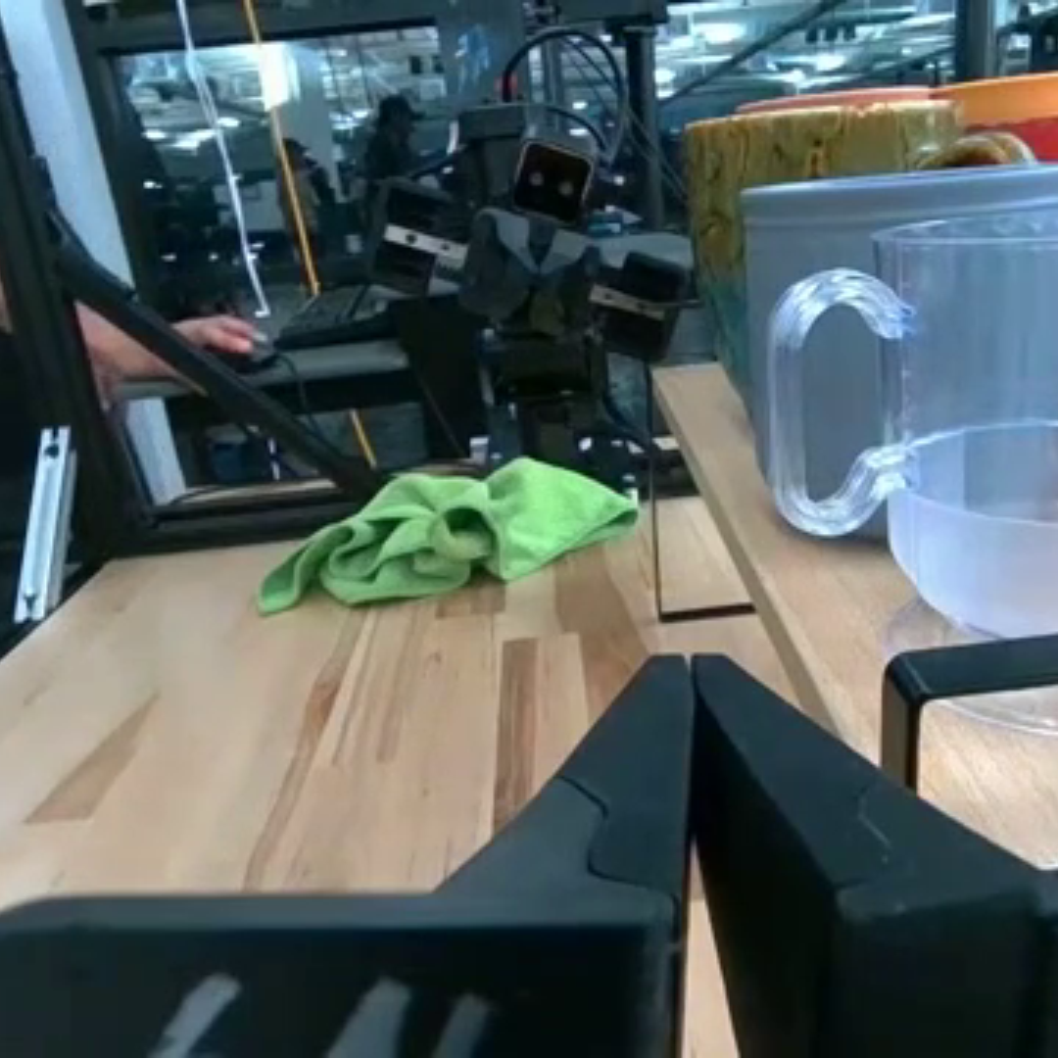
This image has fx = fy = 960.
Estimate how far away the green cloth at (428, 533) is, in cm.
71.7
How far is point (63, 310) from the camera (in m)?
0.739
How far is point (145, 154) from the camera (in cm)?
348.9
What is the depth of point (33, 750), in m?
0.504
